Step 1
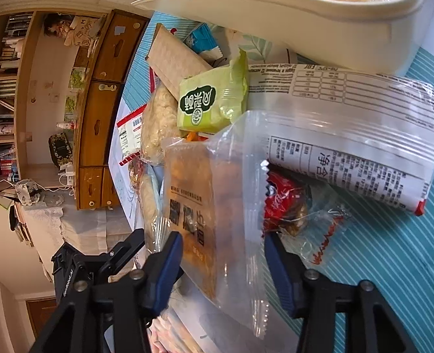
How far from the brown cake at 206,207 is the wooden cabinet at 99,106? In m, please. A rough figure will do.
Around 1.00 m
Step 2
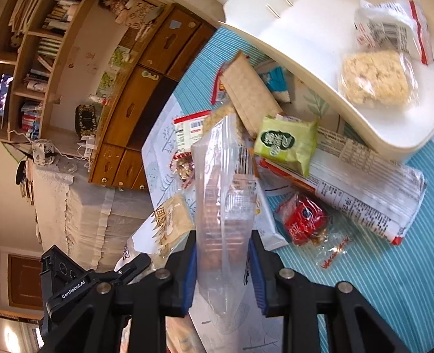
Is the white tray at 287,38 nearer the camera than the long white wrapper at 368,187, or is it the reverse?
The long white wrapper
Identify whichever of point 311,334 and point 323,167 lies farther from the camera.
Point 323,167
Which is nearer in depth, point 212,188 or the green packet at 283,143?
Point 212,188
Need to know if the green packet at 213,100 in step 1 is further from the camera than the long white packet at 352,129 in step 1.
Yes
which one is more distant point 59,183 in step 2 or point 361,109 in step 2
Point 59,183 in step 2
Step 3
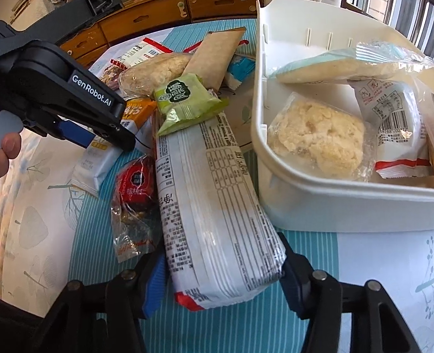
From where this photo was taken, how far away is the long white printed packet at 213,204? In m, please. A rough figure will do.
Around 0.10 m
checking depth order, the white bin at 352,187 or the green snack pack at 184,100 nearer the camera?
The white bin
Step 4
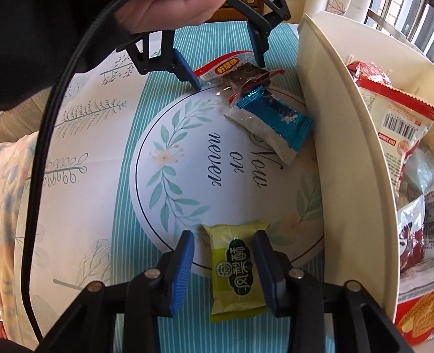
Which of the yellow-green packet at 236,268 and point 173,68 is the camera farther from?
Point 173,68
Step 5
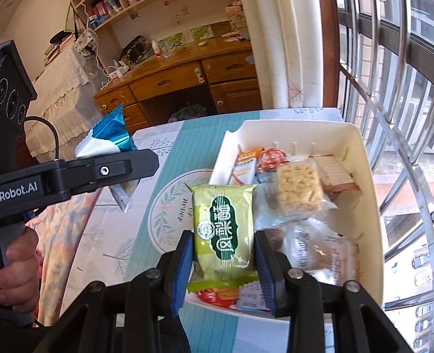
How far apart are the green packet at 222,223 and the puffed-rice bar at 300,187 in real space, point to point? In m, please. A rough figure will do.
Around 0.17 m
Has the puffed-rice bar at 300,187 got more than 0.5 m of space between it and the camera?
No
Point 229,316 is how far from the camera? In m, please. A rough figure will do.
Around 0.24 m
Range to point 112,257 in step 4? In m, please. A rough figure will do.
Around 0.15 m
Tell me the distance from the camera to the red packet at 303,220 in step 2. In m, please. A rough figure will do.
Around 0.16 m
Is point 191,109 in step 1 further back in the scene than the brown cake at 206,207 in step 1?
Yes
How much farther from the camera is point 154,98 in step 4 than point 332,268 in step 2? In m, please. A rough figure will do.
0.06 m
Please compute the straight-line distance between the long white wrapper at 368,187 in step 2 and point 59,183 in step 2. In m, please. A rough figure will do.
Around 1.59 m
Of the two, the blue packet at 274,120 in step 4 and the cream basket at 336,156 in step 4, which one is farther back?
The blue packet
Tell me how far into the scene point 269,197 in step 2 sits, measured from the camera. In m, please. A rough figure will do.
Around 0.23 m
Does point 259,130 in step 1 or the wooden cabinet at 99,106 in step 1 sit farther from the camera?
The wooden cabinet at 99,106 in step 1
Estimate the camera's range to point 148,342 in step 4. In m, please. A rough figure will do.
Around 0.04 m
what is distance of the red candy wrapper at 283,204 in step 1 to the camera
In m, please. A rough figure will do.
Around 0.11 m
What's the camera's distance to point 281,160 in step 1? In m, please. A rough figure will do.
Around 0.10 m
